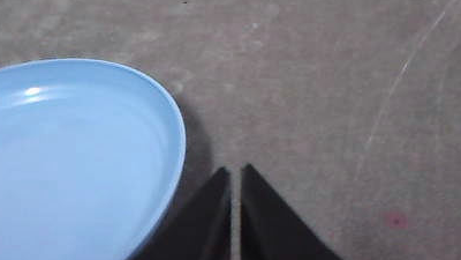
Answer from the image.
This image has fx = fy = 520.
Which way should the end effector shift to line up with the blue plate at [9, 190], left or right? left
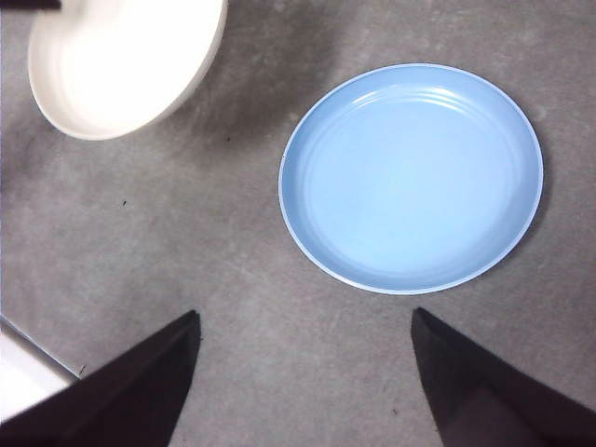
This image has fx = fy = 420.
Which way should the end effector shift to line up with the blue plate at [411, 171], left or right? right
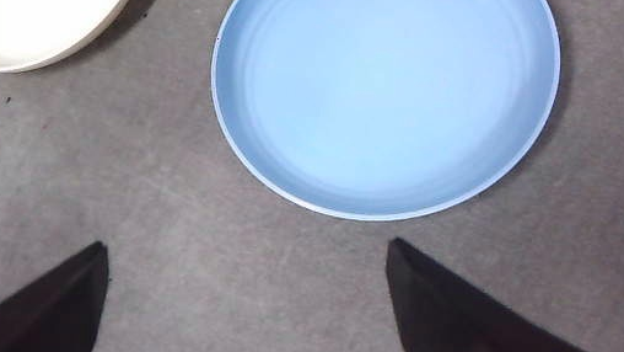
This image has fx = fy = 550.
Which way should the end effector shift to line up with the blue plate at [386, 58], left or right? right
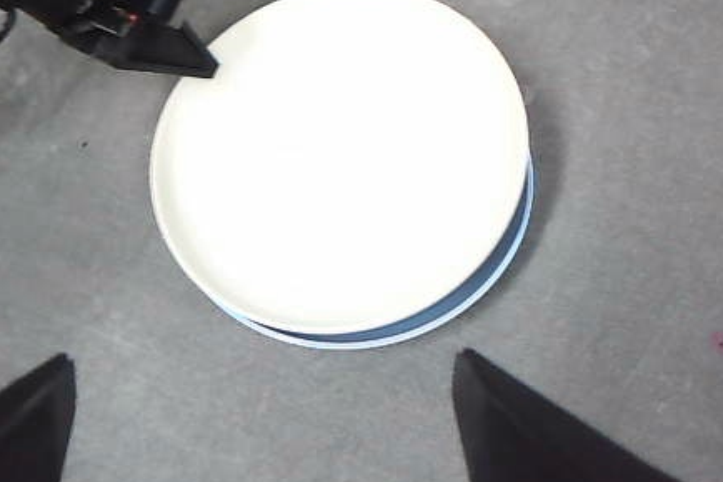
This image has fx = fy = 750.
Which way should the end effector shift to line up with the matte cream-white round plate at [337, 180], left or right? right
